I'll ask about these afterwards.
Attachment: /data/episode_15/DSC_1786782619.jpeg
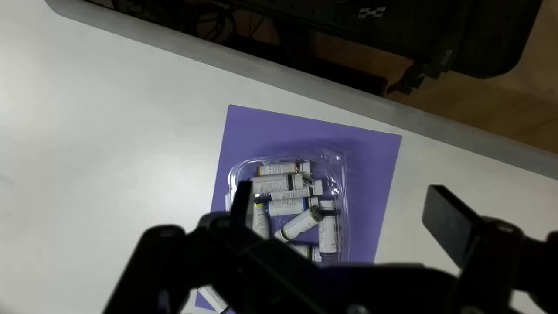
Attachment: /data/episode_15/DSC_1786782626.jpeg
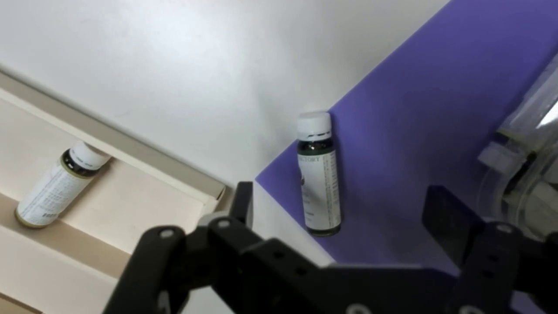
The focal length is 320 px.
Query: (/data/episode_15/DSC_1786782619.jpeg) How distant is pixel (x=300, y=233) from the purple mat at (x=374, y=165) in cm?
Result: I get 14.8 centimetres.
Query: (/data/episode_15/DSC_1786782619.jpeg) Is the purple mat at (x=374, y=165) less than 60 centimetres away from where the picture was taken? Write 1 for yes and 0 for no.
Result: 1
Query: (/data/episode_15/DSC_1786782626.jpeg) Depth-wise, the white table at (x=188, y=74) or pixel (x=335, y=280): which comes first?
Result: I'd say pixel (x=335, y=280).
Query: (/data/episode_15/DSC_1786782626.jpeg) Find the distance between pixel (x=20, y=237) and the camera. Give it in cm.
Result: Close to 21.8 centimetres.
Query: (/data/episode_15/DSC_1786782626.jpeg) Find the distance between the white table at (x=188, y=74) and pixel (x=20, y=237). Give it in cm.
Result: It's about 16.0 centimetres.
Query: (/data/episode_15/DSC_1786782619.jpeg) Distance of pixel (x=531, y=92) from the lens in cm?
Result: Its depth is about 133.2 centimetres.
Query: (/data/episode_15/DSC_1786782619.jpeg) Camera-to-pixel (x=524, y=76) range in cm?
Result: The camera is 132.8 centimetres from pixel (x=524, y=76).
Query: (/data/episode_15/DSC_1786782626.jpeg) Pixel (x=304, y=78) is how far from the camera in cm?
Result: Depth: 20.4 centimetres.
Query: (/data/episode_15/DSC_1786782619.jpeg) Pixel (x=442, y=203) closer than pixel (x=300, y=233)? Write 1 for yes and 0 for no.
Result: 1
